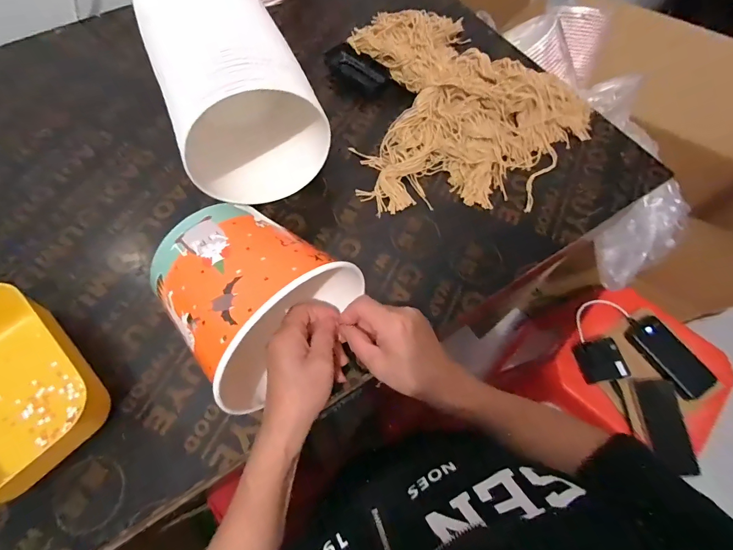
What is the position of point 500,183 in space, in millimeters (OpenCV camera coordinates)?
(182, -123, 500)

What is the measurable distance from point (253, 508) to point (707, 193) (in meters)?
1.487

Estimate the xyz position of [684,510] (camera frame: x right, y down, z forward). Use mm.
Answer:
(268, 198, 311)

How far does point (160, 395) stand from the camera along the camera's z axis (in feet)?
1.281

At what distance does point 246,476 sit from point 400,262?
0.277m

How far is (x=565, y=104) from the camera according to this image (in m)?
0.537

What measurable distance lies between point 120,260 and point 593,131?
67.5cm

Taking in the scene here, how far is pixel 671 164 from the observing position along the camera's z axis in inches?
45.76

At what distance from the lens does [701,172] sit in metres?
1.103

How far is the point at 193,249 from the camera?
306mm

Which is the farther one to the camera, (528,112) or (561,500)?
(528,112)

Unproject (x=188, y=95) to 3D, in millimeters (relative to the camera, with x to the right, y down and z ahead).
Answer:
(-196, -197, 406)

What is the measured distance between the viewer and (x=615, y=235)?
643 mm

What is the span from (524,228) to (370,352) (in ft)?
0.889

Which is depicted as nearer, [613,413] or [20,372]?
[20,372]

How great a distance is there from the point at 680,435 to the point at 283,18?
105.3 centimetres

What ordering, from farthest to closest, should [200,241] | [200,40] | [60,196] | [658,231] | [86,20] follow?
[86,20] → [658,231] → [60,196] → [200,40] → [200,241]

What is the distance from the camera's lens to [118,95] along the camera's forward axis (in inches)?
23.30

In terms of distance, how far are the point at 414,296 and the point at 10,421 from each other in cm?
45.4

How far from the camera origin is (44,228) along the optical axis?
0.478m

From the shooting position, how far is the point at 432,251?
18.25 inches

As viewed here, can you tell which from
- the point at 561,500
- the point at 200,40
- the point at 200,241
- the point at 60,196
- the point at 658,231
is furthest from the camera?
the point at 658,231

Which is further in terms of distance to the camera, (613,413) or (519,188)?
(613,413)
